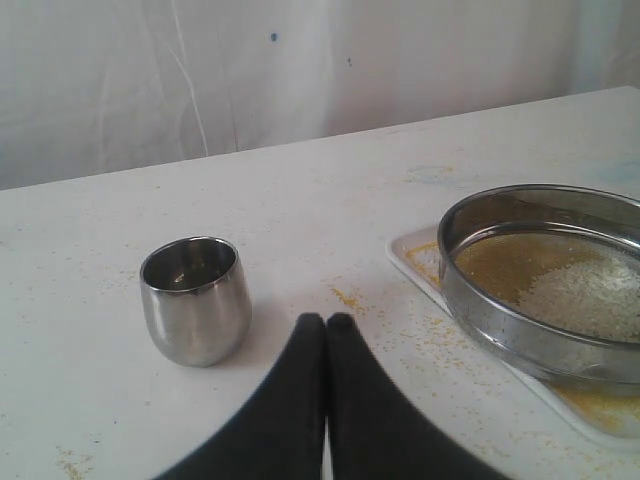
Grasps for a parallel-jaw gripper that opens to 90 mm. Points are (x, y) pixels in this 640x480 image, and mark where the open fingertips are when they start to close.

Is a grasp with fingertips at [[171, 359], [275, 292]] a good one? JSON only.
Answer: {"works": false, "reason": "slips"}

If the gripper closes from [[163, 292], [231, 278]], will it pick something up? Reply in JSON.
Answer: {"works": false, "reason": "too_narrow"}

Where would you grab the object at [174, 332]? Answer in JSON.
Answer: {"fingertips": [[130, 312], [257, 279]]}

